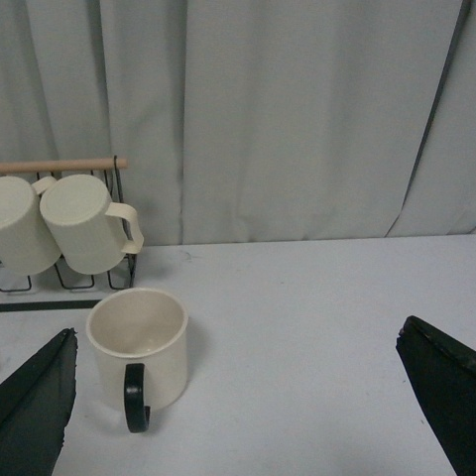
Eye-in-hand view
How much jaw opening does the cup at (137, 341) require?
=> 8.0 centimetres
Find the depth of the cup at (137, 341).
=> 44.0 centimetres
